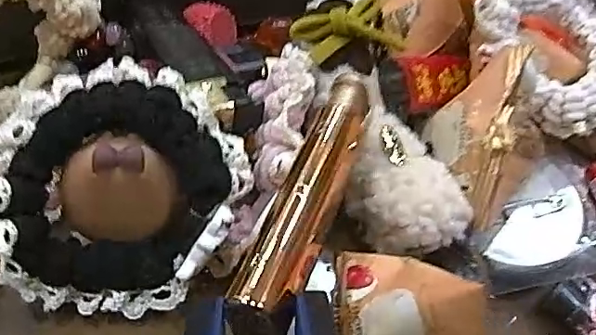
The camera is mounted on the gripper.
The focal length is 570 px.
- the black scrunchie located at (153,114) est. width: 5.1 cm
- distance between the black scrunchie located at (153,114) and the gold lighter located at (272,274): 5.3 cm
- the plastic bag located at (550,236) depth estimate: 17.2 cm
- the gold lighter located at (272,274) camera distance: 12.3 cm
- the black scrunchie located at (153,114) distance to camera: 14.7 cm
